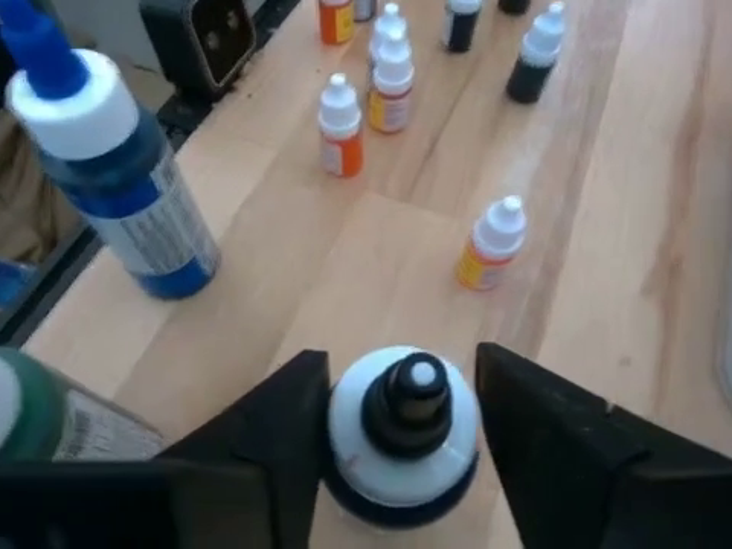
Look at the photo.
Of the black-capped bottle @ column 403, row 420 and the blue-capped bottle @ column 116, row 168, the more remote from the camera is the blue-capped bottle.
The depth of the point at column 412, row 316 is 198 mm.
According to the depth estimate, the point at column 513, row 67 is 251 mm from the camera.
